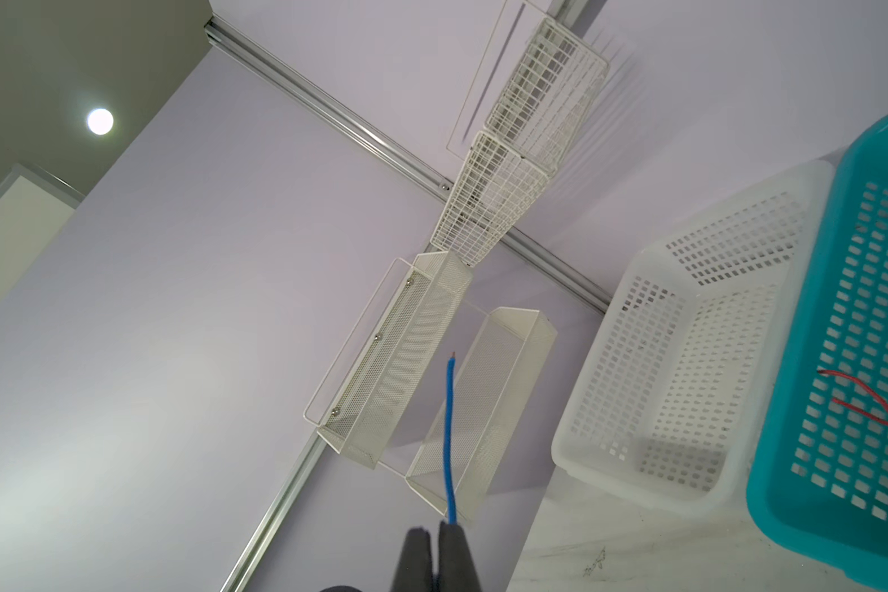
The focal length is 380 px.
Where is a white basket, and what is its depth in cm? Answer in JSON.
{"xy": [665, 410], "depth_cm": 51.5}
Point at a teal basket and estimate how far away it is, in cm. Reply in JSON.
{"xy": [849, 499], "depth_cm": 26.0}
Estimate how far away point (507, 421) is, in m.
0.582
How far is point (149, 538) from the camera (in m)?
0.592
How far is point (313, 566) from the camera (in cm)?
62.6
